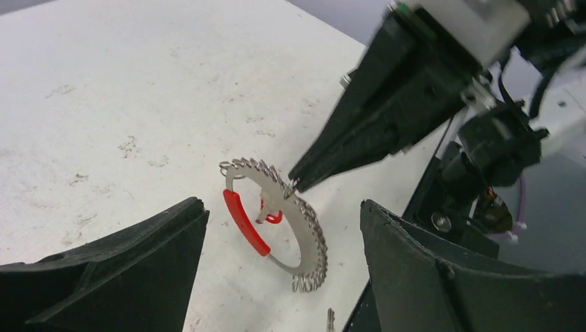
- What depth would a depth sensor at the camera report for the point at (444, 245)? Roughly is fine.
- Approx. 0.09 m.
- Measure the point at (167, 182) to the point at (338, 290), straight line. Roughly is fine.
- Approx. 0.25 m.
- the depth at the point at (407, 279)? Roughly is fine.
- Approx. 0.09 m.
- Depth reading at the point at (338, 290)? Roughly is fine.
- Approx. 0.35 m.
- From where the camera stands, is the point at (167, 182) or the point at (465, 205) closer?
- The point at (167, 182).
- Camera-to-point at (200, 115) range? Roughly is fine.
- Approx. 0.45 m.
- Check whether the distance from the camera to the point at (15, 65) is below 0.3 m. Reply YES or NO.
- NO.
